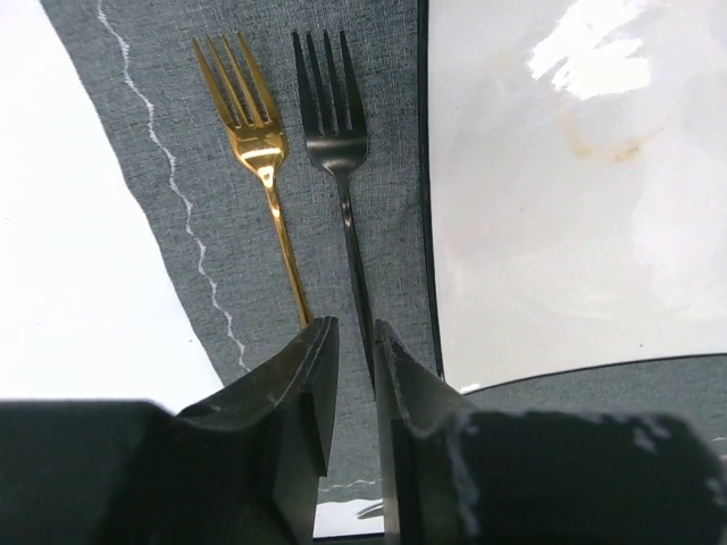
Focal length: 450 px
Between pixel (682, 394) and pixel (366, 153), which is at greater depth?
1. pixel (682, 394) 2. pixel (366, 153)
1. pixel (682, 394)
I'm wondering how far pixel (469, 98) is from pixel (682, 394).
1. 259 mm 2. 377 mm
1. 259 mm
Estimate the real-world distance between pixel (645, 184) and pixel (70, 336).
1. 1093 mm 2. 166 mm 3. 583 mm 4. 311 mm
4. 311 mm
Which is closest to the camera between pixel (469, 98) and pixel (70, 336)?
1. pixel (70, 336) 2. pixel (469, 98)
2. pixel (469, 98)
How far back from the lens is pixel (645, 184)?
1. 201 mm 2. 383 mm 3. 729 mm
1. 201 mm
